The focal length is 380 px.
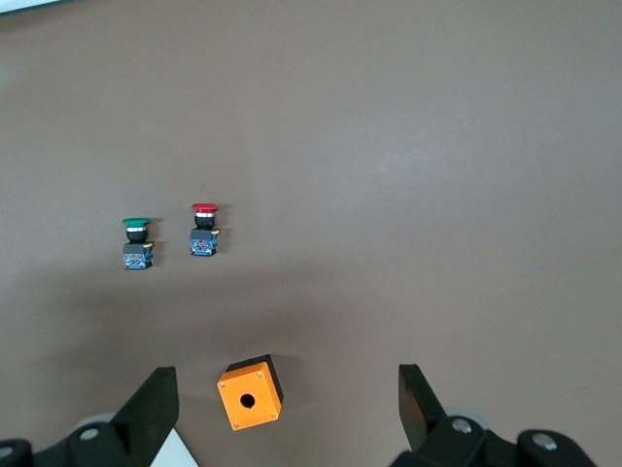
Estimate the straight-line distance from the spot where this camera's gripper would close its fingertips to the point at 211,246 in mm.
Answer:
434

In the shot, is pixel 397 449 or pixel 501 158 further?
pixel 397 449

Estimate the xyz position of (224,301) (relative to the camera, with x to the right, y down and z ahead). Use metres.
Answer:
(-0.143, 0.106, 0.605)

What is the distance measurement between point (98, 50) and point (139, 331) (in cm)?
45.1

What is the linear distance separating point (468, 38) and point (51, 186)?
68.9 centimetres

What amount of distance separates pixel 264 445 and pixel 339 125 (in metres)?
0.53

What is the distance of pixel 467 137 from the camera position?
0.56m

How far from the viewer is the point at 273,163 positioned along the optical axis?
58.1 cm

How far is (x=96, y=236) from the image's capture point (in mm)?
607

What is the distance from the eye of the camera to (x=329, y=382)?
605 millimetres

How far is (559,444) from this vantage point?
9.3cm

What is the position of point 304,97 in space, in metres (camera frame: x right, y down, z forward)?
(-0.013, -0.208, 0.569)

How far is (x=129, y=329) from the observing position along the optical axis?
2.024 feet

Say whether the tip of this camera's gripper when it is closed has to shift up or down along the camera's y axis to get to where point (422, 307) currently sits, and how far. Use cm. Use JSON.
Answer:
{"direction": "down", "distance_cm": 5.4}

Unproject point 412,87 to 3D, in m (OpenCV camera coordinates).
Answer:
(0.148, -0.221, 0.558)

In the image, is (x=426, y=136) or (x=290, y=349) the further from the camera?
(x=290, y=349)

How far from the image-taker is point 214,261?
0.60 metres

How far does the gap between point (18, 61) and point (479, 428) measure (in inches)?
30.66

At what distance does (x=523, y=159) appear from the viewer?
1.829 feet

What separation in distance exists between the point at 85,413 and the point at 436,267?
2.078ft

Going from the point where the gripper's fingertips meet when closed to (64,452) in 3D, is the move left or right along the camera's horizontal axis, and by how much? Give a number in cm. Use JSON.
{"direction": "left", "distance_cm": 5.5}

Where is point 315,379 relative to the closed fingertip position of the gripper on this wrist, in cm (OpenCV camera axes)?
(1.4, 17.4, 44.2)

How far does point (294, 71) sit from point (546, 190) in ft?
1.37

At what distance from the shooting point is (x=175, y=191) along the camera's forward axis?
23.41 inches
